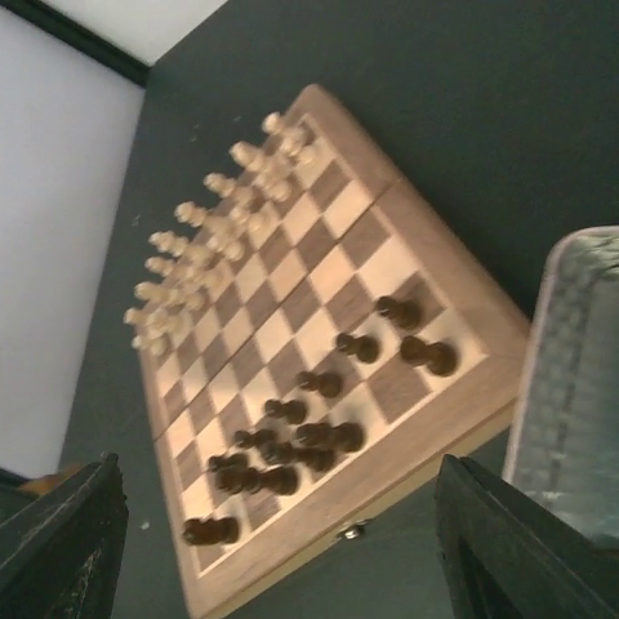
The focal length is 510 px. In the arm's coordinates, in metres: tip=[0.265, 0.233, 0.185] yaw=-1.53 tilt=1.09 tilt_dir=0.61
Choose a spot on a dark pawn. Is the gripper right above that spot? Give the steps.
Dark pawn: pixel (439, 355)
Spot straight below the gripper: (586, 504)
Gap right in the picture ~ -0.039 m
Gap up in the picture ~ 0.067 m
Picture right, in the arm's axes = (cos(yaw), sin(yaw)) = (cos(-1.53), sin(-1.53)) = (0.041, -0.999)
Picture up, in the arm's axes = (-sin(yaw), cos(yaw)) = (0.999, 0.041)
Move = gap right * picture right + gap up * picture up = -0.039 * (0.041, -0.999) + 0.067 * (0.999, 0.041) = (0.065, 0.042) m
Target = tip + move = (0.265, 0.233) + (0.065, 0.042) = (0.330, 0.275) m
Length of the move = sqrt(0.065**2 + 0.042**2) = 0.077 m
Lined up (within 0.02 m)? 0.077 >= 0.02, so no
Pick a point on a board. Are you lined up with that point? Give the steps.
Board: pixel (355, 237)
Spot straight below the gripper: (586, 504)
Gap right in the picture ~ -0.091 m
Gap up in the picture ~ 0.156 m
Picture right, in the arm's axes = (cos(yaw), sin(yaw)) = (cos(-1.53), sin(-1.53)) = (0.041, -0.999)
Picture up, in the arm's axes = (-sin(yaw), cos(yaw)) = (0.999, 0.041)
Move = gap right * picture right + gap up * picture up = -0.091 * (0.041, -0.999) + 0.156 * (0.999, 0.041) = (0.152, 0.097) m
Target = tip + move = (0.265, 0.233) + (0.152, 0.097) = (0.417, 0.330) m
Length of the move = sqrt(0.152**2 + 0.097**2) = 0.180 m
Lined up (within 0.02 m)? 0.180 >= 0.02, so no
